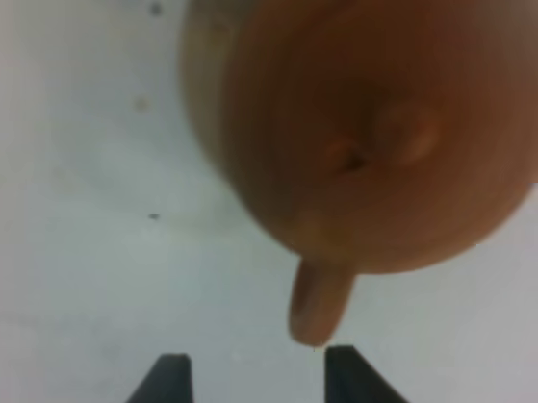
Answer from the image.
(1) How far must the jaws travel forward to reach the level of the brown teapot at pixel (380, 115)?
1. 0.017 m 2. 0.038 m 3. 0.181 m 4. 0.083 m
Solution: 2
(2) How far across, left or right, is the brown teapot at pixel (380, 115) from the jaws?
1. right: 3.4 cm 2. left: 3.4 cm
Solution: 1
